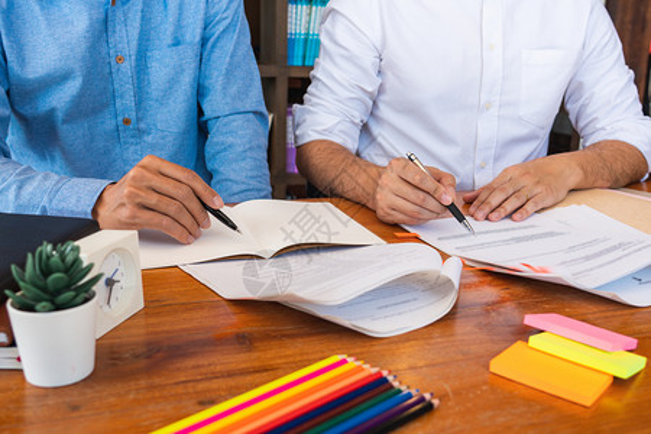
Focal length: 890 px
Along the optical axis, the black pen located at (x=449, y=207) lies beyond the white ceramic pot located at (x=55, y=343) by 364 mm.
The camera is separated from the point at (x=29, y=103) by 1263 mm.
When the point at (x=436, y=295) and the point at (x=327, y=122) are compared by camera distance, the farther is the point at (x=327, y=122).
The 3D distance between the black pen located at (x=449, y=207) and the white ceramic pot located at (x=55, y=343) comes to 522 mm.
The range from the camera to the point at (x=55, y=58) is 1242 mm.
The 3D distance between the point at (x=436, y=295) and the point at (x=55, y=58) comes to 688 mm.
